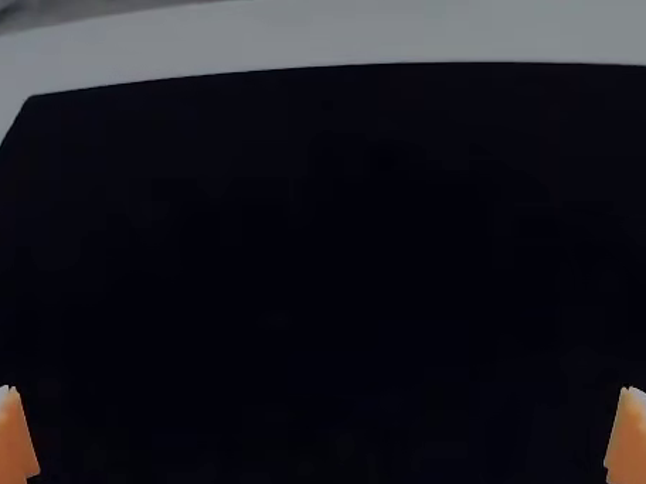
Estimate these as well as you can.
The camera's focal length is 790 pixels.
how far is the mat at (302, 285) from the surface at (285, 479) in real life
Report lengths in centimetres. No need to be exact.
15 centimetres
how far is the surface at (565, 381) from the surface at (204, 72) in real life
Report lengths in centimetres. No need to be exact.
50 centimetres
how far is the surface at (570, 338) from the surface at (410, 125) in real life
Report lengths in centimetres. No need to be exact.
26 centimetres
